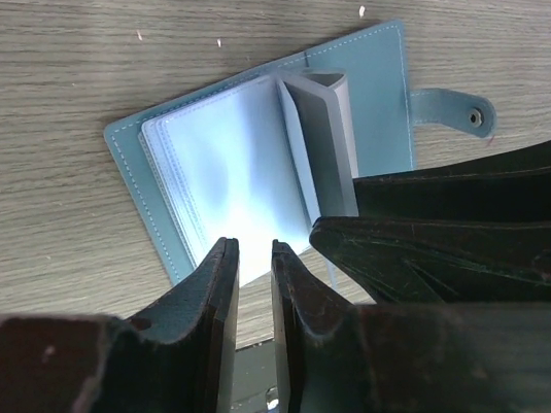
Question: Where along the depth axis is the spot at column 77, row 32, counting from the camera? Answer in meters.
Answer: Maybe 0.150 m.

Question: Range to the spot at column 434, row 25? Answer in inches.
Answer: Roughly 9.2 in.

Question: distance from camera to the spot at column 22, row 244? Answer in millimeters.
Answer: Roughly 165 mm from the viewpoint.

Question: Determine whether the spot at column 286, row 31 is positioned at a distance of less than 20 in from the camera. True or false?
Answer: true

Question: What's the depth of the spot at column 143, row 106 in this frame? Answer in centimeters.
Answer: It's about 17.1 cm away.

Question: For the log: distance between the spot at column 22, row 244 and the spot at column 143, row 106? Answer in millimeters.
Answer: Best guess: 77 mm.

